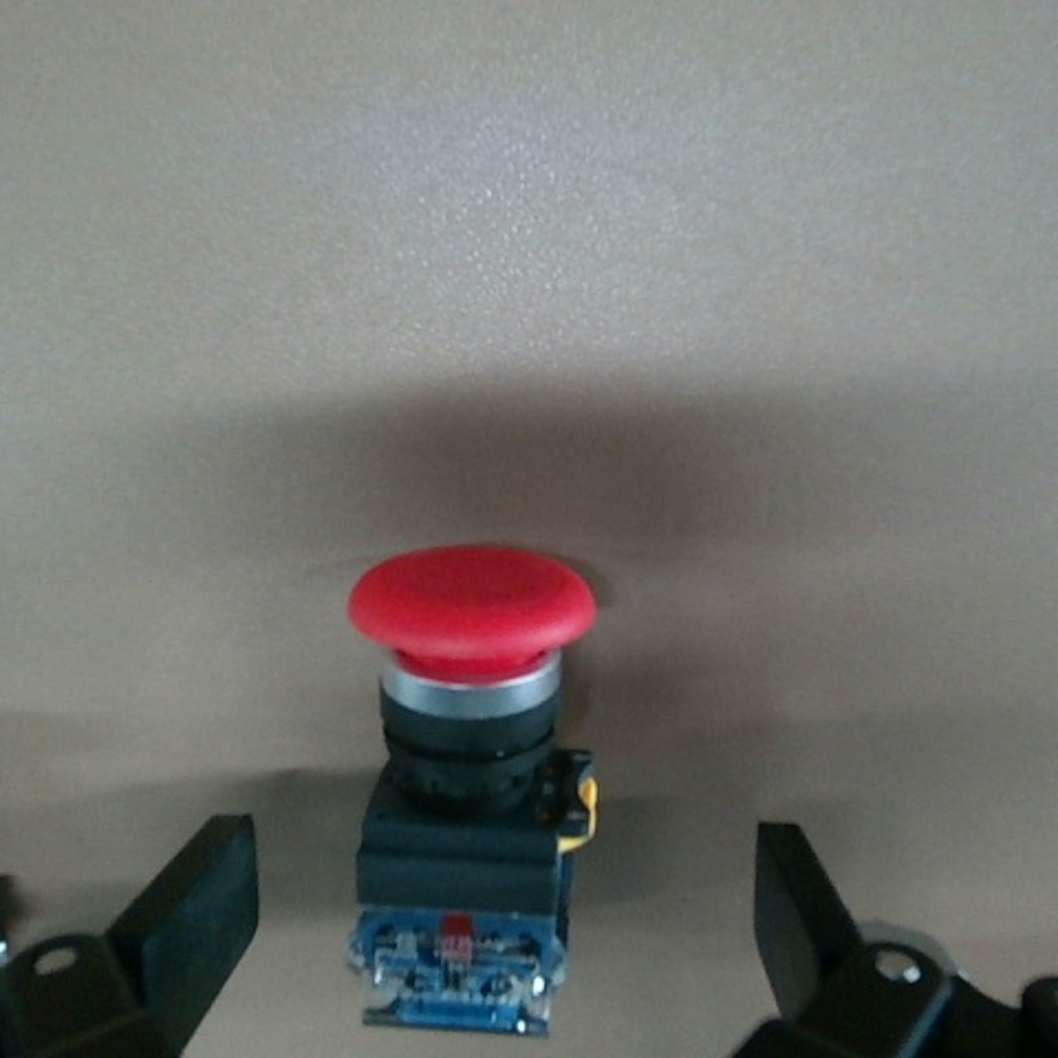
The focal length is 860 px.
Guess the length of the red button seen at [468, 616]. A rough figure will do.
Answer:
39 millimetres
